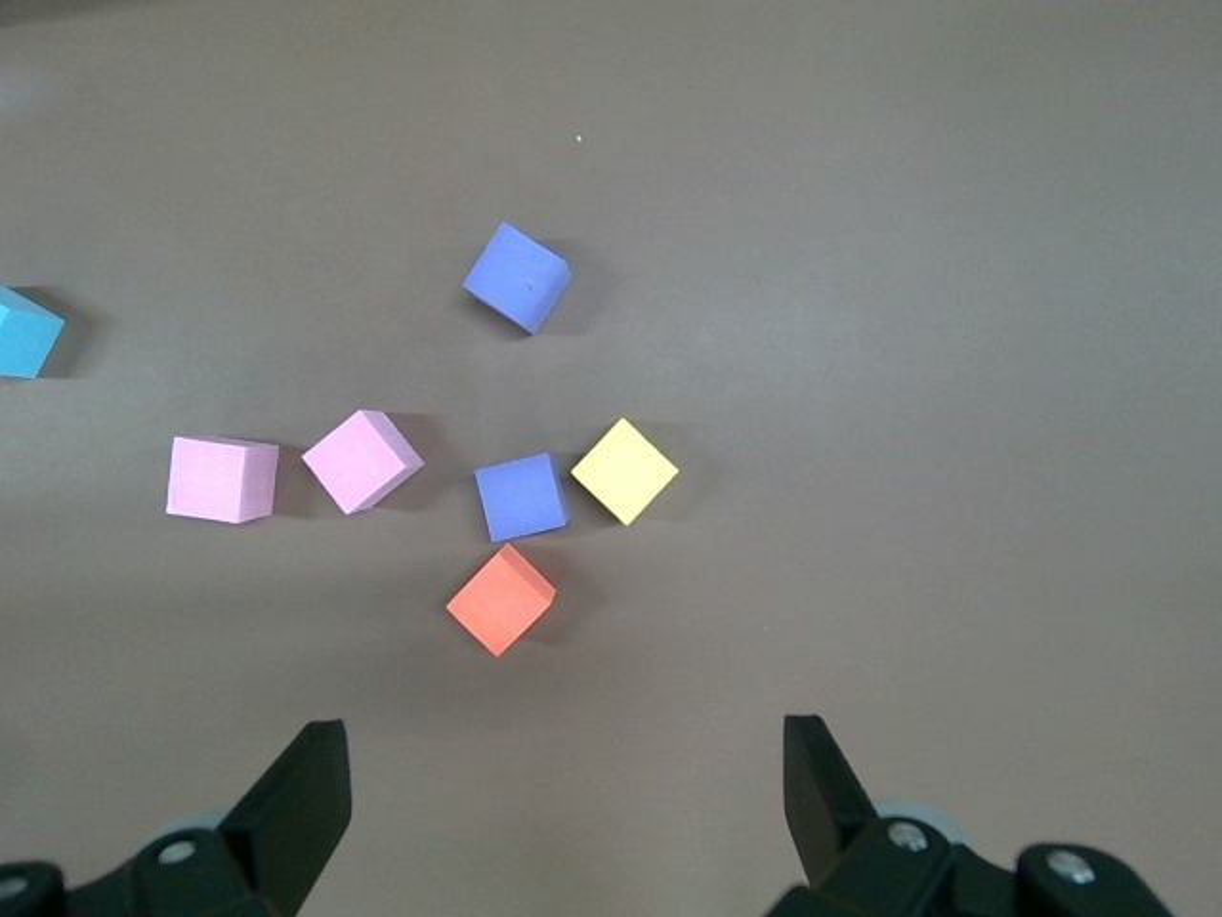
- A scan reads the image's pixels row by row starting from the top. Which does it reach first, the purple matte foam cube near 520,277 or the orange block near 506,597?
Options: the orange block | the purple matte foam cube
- the purple matte foam cube
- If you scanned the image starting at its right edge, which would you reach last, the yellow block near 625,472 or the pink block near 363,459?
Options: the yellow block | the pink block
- the pink block
